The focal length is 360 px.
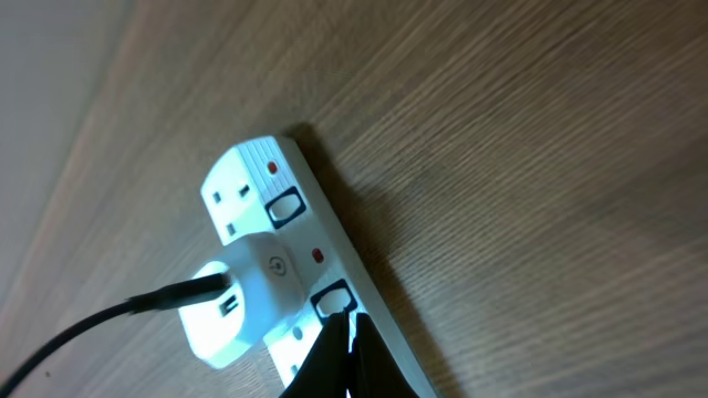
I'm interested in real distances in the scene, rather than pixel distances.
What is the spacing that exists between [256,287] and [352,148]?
0.279 ft

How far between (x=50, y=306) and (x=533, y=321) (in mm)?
563

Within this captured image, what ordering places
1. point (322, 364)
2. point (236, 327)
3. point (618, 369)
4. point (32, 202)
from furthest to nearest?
point (32, 202)
point (236, 327)
point (618, 369)
point (322, 364)

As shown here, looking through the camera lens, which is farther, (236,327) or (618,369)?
(236,327)

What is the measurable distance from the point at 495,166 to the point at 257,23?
0.174m

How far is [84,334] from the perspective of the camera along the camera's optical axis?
39.6 centimetres

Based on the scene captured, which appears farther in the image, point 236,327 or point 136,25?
point 136,25

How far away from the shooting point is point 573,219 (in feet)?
0.440

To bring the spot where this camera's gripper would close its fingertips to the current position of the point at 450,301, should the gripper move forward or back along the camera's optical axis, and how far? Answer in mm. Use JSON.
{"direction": "forward", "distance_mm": 67}

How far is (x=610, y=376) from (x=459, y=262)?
0.066 metres

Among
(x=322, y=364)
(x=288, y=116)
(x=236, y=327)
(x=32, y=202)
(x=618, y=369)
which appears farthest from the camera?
(x=32, y=202)

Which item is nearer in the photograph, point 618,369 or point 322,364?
point 322,364

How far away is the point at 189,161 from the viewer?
10.74 inches

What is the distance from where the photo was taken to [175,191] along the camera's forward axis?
0.286 meters

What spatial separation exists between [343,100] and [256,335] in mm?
124

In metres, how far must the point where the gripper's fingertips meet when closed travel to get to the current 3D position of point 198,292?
0.081

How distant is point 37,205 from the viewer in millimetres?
467

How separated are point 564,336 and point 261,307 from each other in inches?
4.75

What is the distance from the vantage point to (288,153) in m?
0.198

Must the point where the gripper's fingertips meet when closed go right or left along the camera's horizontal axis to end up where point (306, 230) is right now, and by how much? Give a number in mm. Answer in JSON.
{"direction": "left", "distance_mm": 22}

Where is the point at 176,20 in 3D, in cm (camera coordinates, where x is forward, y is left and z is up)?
(27.8, 13.6, 13.9)

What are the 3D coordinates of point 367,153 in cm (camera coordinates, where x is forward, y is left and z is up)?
(18.5, -0.9, 2.3)

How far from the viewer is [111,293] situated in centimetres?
35.6

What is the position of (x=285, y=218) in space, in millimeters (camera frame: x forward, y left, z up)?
(186, 33, -11)

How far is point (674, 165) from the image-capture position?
117 mm

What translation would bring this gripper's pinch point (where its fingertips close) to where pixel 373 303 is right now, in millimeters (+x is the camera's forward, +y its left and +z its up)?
(78, -11, -16)

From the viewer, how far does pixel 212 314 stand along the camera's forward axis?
0.165m
